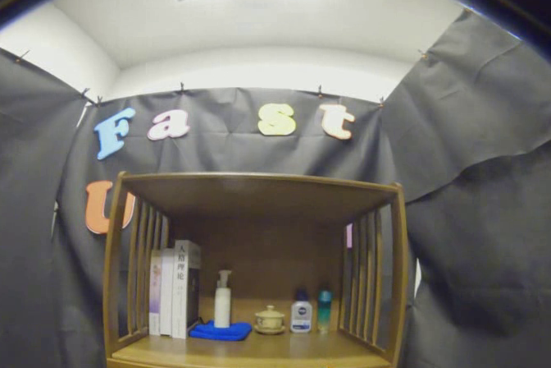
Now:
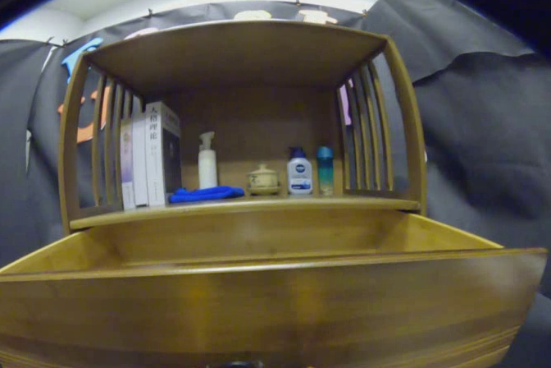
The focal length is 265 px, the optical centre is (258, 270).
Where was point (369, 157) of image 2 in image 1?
[361, 307]
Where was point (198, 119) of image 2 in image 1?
[218, 249]
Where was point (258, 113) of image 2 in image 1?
[271, 252]
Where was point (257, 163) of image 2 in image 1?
[265, 303]
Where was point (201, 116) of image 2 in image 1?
[221, 245]
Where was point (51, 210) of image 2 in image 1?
[68, 291]
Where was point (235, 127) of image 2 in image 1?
[250, 264]
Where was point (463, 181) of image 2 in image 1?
[449, 302]
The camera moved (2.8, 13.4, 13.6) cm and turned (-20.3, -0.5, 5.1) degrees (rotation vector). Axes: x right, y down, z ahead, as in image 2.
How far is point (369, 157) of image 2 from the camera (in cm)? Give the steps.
Match in image 1: (361, 307)
Lens distortion: too large to triangulate
Depth by eye ≈ 46.6 cm
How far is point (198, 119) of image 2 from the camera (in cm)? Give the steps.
Match in image 1: (218, 249)
Lens distortion: too large to triangulate
Depth by eye ≈ 56.9 cm
